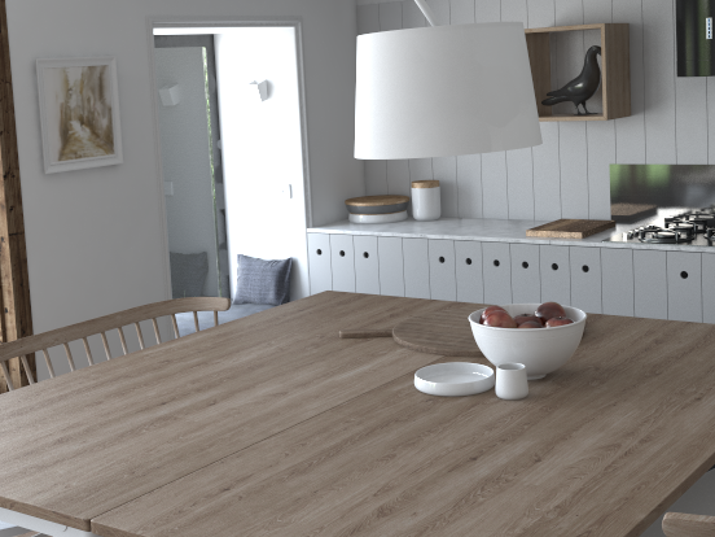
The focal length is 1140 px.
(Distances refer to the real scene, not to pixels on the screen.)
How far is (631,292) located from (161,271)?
2138 mm

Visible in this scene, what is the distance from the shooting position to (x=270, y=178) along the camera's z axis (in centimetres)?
626

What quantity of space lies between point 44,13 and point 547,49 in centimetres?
251

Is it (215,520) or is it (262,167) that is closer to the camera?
(215,520)

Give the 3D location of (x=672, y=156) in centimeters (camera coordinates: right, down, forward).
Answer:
(152, -54, 552)

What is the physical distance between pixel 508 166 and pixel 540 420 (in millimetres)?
3432

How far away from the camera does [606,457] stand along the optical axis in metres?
2.48

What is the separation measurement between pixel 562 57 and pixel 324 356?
2.89 metres

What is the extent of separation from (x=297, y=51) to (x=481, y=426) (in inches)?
145

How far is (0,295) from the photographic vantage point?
4.65 metres

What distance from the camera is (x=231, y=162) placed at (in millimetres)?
6406

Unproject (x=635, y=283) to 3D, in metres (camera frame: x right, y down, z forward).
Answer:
(1.24, 0.06, 5.14)

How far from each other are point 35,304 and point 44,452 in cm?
211

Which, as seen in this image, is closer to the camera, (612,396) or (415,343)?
(612,396)

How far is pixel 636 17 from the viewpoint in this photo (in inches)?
216

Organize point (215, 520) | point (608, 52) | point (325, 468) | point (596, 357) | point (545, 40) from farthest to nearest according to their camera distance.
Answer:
point (545, 40) > point (608, 52) > point (596, 357) > point (325, 468) > point (215, 520)

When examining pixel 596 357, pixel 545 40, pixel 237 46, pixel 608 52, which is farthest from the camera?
pixel 237 46

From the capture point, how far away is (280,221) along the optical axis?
6.27 m

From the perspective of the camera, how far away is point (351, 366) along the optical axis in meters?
3.32

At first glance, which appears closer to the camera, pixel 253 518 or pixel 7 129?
pixel 253 518

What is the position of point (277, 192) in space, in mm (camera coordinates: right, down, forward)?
(-437, -415, 6233)

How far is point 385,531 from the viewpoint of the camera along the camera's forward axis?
2155 mm

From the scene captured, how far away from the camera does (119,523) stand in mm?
2256
